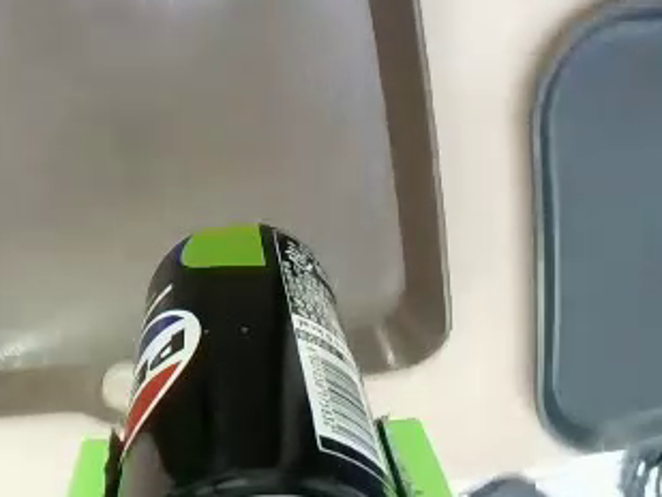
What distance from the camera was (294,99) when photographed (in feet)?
1.151

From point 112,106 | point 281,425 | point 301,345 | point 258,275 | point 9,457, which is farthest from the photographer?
point 9,457

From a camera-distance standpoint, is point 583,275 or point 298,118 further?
point 583,275

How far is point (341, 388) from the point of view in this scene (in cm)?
14.4

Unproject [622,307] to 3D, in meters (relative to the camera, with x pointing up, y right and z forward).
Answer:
(-0.033, 0.164, 0.414)

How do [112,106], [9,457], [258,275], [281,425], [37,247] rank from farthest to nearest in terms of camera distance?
[9,457], [37,247], [112,106], [258,275], [281,425]

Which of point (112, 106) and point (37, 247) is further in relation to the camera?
point (37, 247)

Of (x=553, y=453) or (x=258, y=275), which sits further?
(x=553, y=453)

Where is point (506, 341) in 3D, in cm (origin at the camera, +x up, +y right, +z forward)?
(-5.1, 9.8, 42.1)

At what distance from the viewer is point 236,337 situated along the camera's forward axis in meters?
0.149

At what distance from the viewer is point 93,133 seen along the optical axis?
1.148ft

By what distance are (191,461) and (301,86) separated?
0.838 ft

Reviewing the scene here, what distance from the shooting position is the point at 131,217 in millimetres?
370

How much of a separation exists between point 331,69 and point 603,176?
0.149m

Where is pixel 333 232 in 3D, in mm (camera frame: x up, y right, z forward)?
(8, 1, 382)

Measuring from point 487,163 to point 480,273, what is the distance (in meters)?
0.060

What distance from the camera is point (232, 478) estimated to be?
4.33 inches

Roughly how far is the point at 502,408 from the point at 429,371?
5.4 cm

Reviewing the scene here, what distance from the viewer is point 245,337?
149 mm

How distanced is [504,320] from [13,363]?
0.888 ft

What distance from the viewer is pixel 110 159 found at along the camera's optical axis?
356mm

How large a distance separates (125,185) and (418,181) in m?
0.141

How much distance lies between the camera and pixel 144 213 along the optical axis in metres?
0.369
